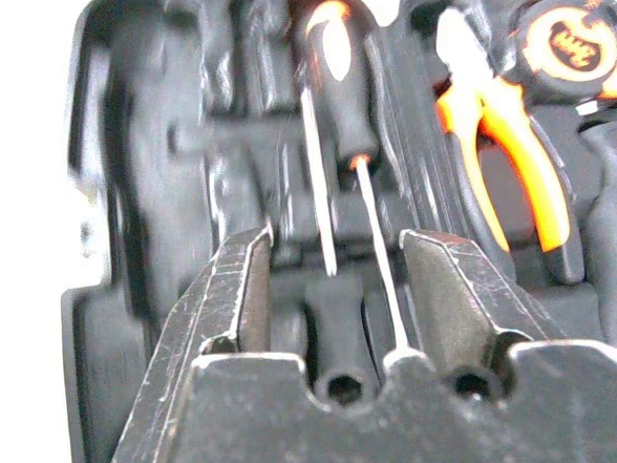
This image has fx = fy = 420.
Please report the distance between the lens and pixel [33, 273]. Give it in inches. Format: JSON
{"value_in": 6.2}

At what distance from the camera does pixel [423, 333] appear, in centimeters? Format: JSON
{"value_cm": 9.5}

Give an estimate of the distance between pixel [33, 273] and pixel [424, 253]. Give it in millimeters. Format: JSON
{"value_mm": 146}

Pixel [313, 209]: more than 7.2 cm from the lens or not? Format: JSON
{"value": true}

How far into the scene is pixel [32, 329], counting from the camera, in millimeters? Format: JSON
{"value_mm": 151}

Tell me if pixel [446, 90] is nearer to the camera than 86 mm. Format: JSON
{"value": false}

